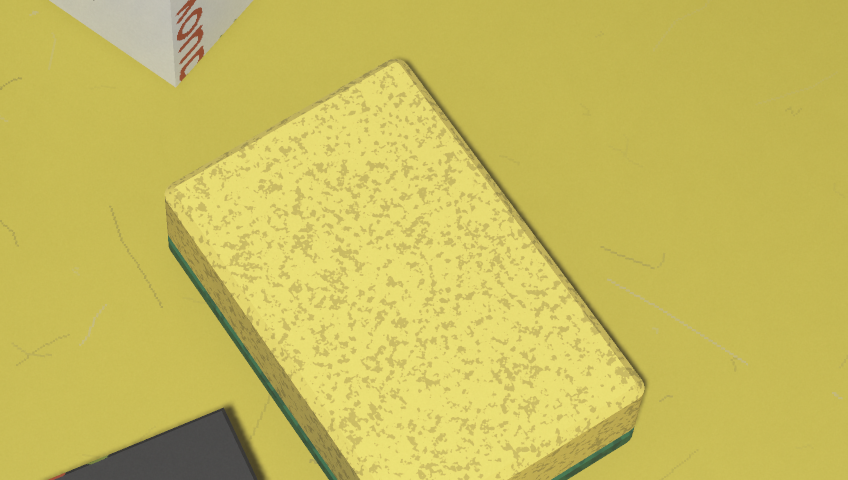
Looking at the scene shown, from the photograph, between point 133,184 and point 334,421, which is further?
point 133,184

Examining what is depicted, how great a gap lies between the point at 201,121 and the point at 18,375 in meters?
0.072

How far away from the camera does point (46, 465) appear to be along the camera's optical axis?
0.671 meters

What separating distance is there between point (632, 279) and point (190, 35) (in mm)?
110

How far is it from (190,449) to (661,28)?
6.24 inches

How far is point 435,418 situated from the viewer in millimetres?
649

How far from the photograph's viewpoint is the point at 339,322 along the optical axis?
657mm

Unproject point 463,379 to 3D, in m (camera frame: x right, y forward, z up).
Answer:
(0.008, 0.653, -0.028)

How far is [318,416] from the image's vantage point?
0.650 m

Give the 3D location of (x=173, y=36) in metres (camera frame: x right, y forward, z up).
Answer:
(-0.054, 0.688, 0.044)

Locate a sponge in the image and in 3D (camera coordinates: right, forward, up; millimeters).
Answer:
[399,296], at (-5, 660, -12)

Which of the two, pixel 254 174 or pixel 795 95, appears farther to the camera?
pixel 795 95

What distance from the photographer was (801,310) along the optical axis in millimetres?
693

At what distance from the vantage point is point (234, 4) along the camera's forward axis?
71.0cm

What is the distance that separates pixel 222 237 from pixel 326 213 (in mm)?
22

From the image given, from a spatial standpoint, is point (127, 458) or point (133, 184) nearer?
point (127, 458)

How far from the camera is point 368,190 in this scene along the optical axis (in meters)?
0.670

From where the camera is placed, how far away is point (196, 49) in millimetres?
706
